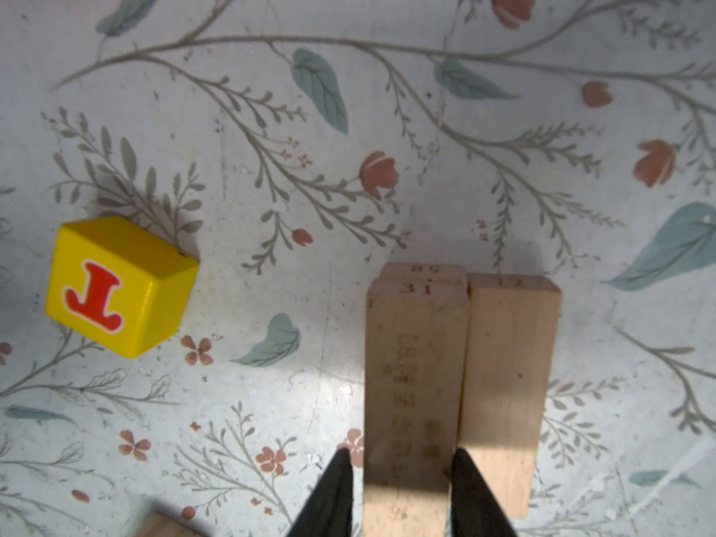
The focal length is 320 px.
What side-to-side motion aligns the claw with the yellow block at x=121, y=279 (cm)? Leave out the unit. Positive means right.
-7.8

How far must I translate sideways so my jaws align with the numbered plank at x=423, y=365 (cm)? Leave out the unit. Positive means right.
0.6

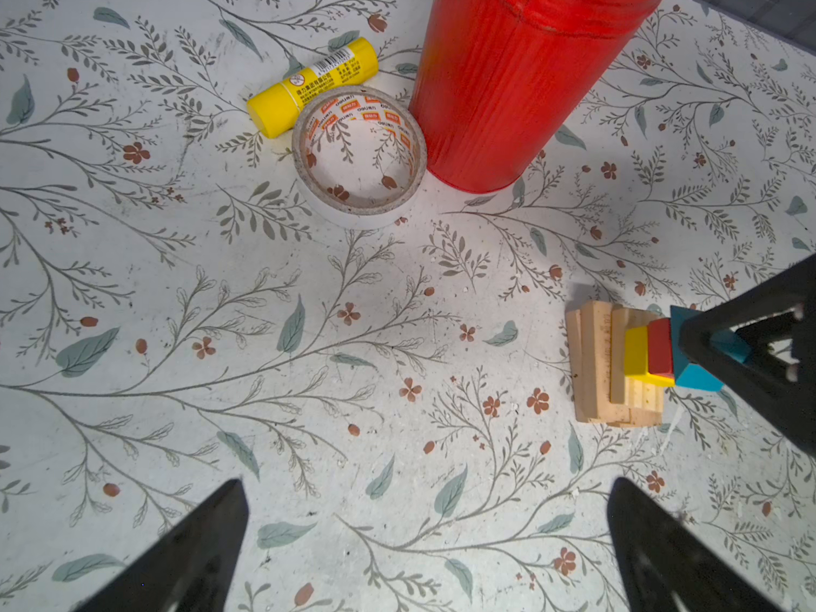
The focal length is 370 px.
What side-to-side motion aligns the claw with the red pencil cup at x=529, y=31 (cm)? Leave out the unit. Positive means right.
4.8

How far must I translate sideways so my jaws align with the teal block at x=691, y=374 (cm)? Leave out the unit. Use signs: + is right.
14.3

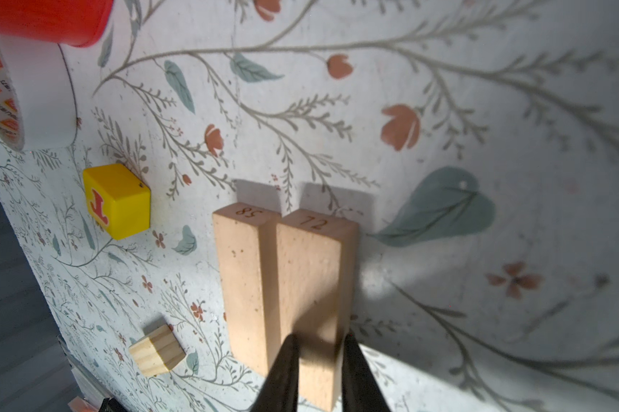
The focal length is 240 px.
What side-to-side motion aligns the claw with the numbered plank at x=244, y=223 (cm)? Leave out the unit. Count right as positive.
-2.7

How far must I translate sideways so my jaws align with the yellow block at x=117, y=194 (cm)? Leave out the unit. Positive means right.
-10.6

